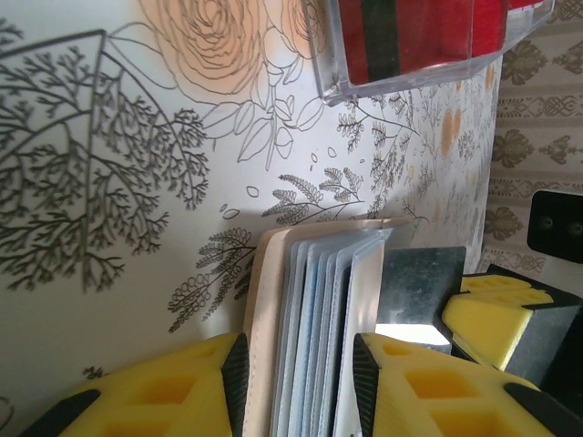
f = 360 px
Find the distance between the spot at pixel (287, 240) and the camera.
Somewhere near 11.2 cm.

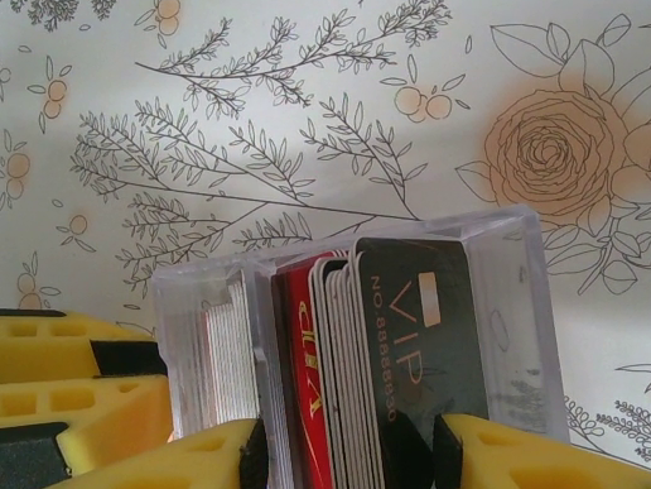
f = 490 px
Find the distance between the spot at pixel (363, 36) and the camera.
Somewhere near 16.9 cm.

